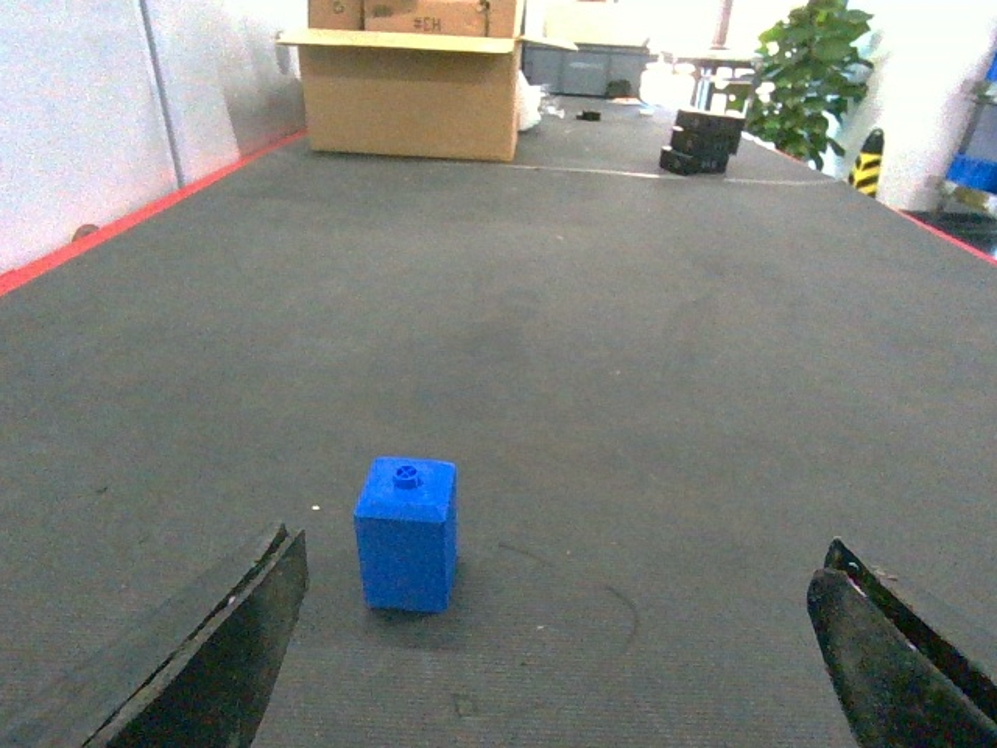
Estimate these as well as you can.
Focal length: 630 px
need to line up on the blue block, how much each way
A) right 60 millimeters, down 151 millimeters B) left 60 millimeters, up 151 millimeters C) left 60 millimeters, down 151 millimeters D) right 60 millimeters, up 151 millimeters
C
how far till the fingertips are even with the blue block
A) 157 millimeters B) 73 millimeters C) 34 millimeters D) 340 millimeters
A
